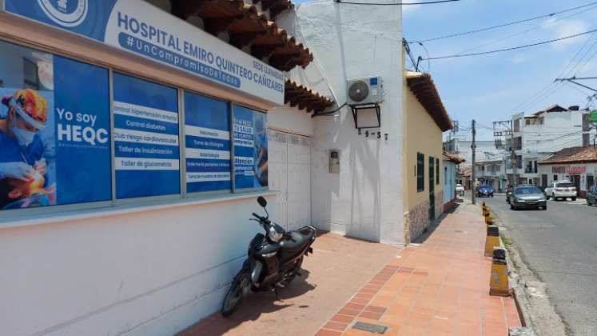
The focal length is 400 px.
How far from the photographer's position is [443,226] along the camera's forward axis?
14000mm

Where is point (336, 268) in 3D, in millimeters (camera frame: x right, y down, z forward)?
(663, 1733, 6973)

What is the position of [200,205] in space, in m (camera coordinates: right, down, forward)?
(-1.11, 0.42, 4.55)

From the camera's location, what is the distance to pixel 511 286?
6.23 m

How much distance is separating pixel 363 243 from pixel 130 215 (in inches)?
248

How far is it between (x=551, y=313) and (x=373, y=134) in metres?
5.01

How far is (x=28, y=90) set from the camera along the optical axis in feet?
9.44

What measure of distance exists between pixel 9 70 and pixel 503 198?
46203 millimetres

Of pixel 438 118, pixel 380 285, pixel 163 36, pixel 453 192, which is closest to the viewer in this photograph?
pixel 163 36

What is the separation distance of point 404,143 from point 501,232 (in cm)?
688

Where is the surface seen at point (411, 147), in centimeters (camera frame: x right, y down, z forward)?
(297, -53, 1055)

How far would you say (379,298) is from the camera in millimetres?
5602

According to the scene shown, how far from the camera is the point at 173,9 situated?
4496 mm

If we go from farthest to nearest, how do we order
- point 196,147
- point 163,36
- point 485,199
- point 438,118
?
point 485,199, point 438,118, point 196,147, point 163,36

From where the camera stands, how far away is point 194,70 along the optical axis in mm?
4230

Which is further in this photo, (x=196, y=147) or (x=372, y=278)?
(x=372, y=278)

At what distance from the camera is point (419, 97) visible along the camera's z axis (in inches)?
461

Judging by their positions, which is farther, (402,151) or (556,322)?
(402,151)

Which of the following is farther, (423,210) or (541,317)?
(423,210)

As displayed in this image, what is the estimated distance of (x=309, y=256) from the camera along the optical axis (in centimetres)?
755

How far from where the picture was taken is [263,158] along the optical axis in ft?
20.2

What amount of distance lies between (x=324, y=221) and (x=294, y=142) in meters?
2.14

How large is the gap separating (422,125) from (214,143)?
9.32 meters
